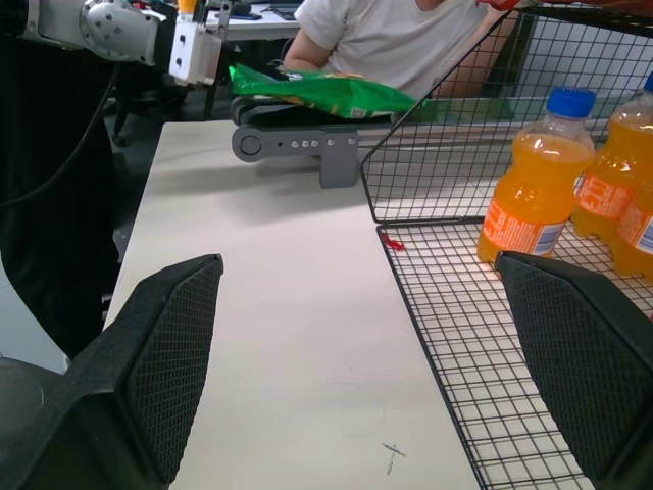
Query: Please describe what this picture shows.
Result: The picture shows a white work surface between two black gripper fingers, with bottles of orange drink in a black wire basket on the right, a green package on a grey device at the back, and a person in a white shirt behind it.
Query: Taking depth into account, what's the distance between the point at (480, 332) and the spot at pixel (327, 92)?
Result: 29.0 cm
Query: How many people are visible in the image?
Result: One person.
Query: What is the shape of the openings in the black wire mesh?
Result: The openings in the wire mesh are rectangular.
